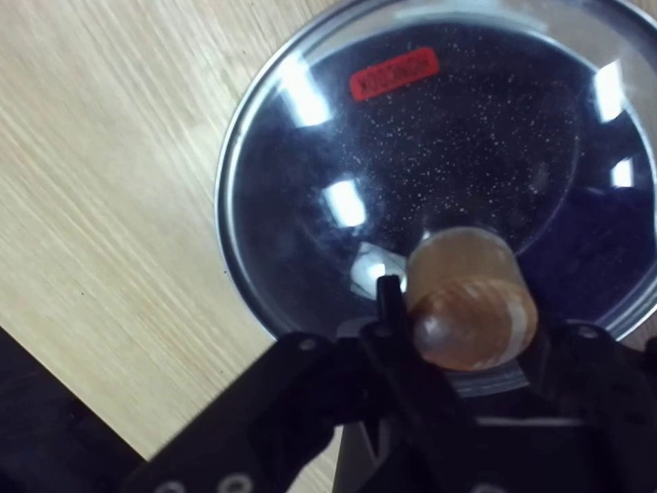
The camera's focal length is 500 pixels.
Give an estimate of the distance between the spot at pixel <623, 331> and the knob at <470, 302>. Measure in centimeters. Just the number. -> 9.5
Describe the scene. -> A round glass lid with a metal rim lies over something dark on a pale wood-grain surface. A brownish-orange knob stands up from it, close to the black parts of a gripper. A small red label and several bright reflections show on the glass.
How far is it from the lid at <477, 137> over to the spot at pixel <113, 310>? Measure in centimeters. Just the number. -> 28.2
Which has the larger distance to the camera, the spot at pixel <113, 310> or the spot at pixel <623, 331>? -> spot at pixel <113, 310>
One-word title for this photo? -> Lid
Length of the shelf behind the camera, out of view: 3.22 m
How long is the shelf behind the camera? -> 3.22 m
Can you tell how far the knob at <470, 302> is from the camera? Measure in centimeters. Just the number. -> 13.7
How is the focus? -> Soft, with a blurry foreground
